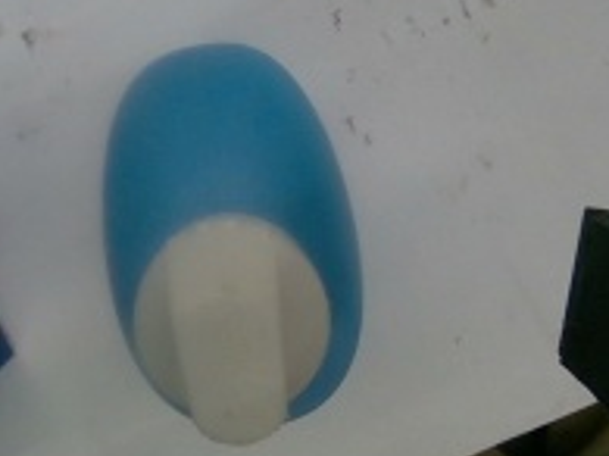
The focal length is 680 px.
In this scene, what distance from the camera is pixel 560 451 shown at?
0.487 meters

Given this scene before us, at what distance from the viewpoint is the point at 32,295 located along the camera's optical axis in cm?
29.7

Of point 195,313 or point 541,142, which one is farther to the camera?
point 541,142

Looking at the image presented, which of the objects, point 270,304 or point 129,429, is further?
point 129,429

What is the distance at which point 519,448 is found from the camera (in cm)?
53.0

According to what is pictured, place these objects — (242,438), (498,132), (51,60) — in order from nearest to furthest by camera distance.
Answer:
(242,438) → (51,60) → (498,132)

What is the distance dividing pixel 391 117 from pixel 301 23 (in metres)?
0.056

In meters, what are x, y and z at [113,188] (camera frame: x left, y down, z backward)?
(0.041, -0.008, -0.141)

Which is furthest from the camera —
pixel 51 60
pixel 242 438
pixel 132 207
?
pixel 51 60

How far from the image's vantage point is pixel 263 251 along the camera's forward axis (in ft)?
0.371

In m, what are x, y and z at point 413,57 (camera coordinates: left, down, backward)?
(-0.046, -0.073, -0.294)

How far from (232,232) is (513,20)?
0.223 metres

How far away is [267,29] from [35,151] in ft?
0.375

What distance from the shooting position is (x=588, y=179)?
311 mm

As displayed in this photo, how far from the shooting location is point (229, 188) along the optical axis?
0.411 ft

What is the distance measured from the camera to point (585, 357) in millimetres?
101

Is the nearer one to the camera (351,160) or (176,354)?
(176,354)

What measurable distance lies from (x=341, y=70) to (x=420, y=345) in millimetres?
128

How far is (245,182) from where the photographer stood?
128 millimetres

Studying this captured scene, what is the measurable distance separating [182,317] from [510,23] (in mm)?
237

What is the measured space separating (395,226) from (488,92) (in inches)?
2.74

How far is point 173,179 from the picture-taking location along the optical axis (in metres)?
0.129

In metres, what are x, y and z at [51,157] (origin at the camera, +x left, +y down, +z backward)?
(0.112, -0.031, -0.286)
